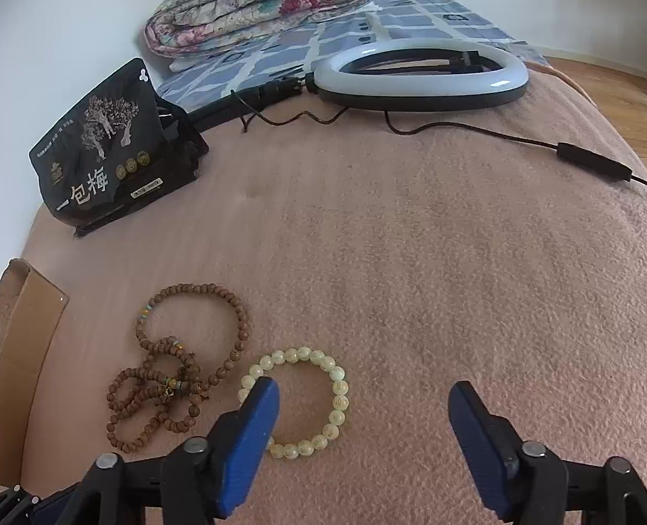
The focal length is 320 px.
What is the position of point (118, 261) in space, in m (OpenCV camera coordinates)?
(-0.213, -0.006, 0.285)

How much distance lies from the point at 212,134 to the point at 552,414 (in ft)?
1.452

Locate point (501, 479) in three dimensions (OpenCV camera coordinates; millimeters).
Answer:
(41, 51, 54)

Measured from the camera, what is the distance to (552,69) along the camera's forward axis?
29.9 centimetres

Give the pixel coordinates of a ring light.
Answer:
[420, 73]

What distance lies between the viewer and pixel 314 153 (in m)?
0.283

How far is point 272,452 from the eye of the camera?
13.9 centimetres

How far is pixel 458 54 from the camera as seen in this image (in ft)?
1.128

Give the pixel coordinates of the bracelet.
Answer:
[304, 400]

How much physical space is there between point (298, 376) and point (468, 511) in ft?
0.359

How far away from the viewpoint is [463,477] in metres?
0.110

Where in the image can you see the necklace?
[173, 369]

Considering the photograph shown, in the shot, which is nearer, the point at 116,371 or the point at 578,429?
the point at 578,429

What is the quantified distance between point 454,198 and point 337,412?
156mm

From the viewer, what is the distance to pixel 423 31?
0.523m

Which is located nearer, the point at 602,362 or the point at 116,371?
the point at 602,362

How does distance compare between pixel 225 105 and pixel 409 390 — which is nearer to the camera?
pixel 409 390

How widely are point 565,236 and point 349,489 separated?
0.192 metres

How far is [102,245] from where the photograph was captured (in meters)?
0.320

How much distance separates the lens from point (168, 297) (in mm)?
229
